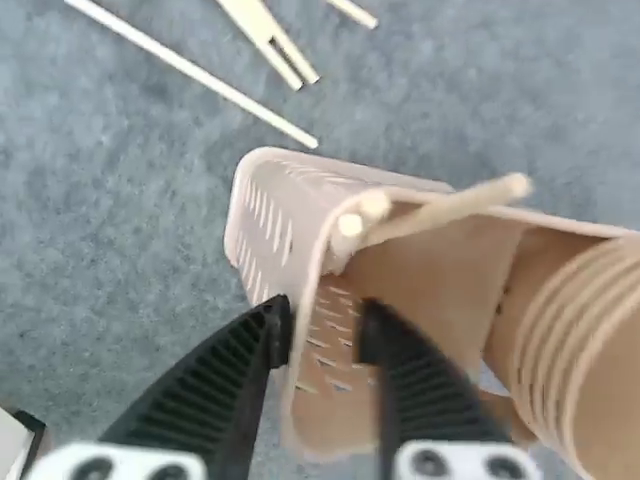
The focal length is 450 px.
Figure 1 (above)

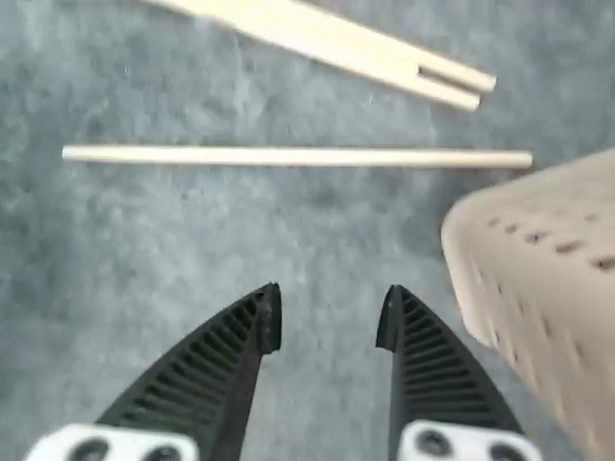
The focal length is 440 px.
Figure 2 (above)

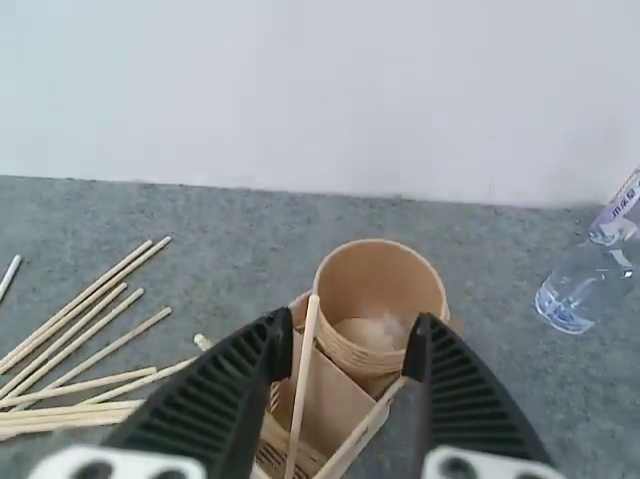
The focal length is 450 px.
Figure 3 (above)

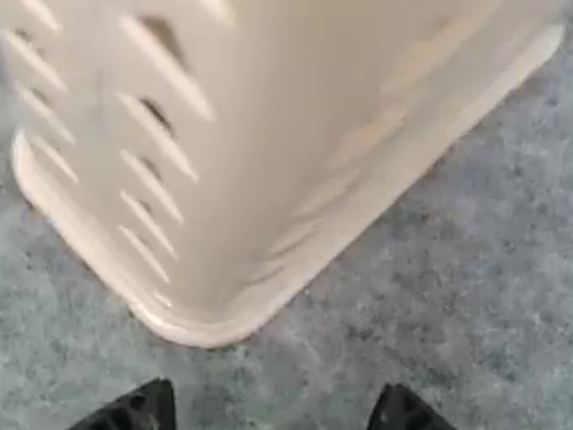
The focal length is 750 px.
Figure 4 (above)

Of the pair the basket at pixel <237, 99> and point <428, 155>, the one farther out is point <428, 155>.
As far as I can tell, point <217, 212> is 10.2 cm from the camera.
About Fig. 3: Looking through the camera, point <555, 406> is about 39.8 cm away.
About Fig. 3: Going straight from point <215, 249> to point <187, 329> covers 9.8 cm.
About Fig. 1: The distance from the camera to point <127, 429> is 8.2 cm.
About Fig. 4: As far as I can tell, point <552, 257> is 18.9 cm from the camera.
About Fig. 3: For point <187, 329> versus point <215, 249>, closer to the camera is point <187, 329>.
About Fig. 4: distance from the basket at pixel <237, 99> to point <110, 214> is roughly 7.1 cm
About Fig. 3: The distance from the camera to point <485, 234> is 53.0 cm.
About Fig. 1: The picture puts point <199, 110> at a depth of 24.8 cm.
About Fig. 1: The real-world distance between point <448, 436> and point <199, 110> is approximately 21.5 cm.
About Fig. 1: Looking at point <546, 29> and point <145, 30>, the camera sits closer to point <145, 30>.
